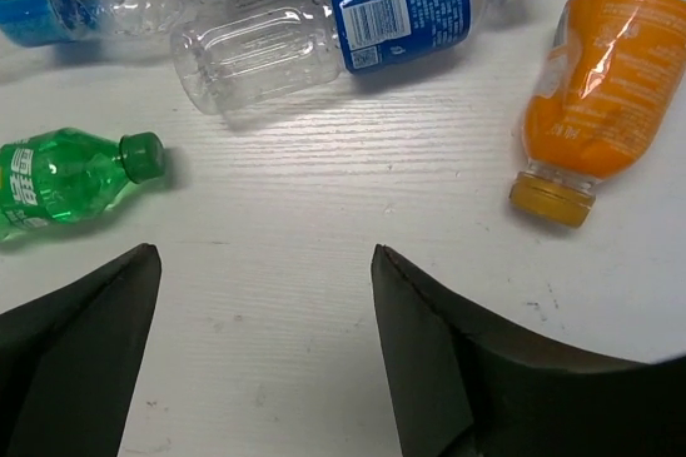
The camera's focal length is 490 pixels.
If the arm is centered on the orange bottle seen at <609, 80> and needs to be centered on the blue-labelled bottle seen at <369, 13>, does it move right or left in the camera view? Left
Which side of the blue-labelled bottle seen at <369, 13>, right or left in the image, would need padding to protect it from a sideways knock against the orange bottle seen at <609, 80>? Right
